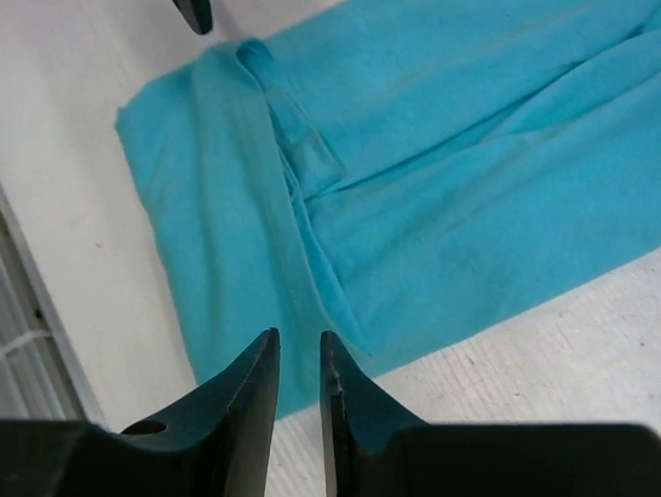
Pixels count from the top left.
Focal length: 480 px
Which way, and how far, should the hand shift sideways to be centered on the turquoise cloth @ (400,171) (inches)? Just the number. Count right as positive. 1.8
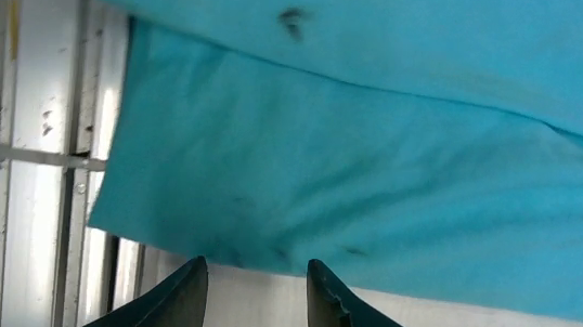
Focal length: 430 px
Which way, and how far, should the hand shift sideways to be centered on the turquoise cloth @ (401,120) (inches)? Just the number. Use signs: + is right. 2.3
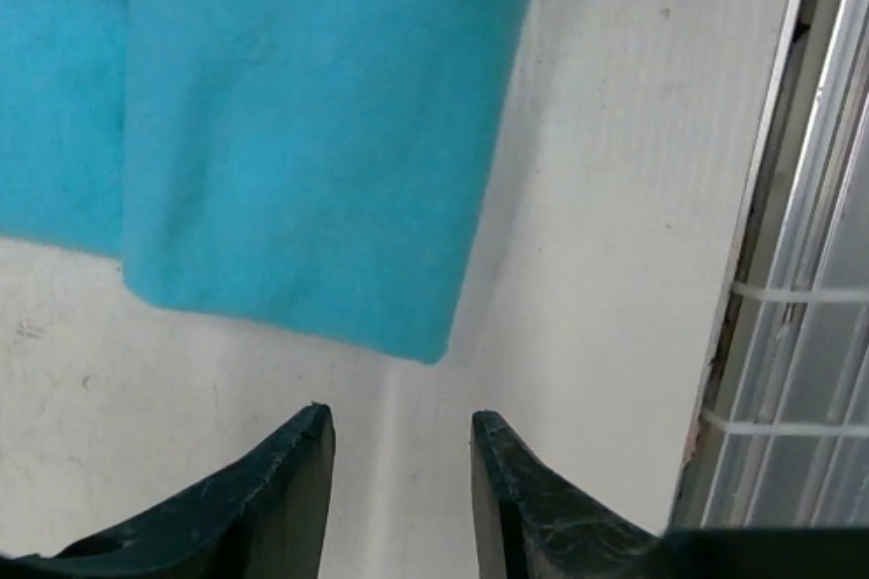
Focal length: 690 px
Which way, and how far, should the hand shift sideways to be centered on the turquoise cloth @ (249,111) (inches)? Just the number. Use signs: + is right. -1.5
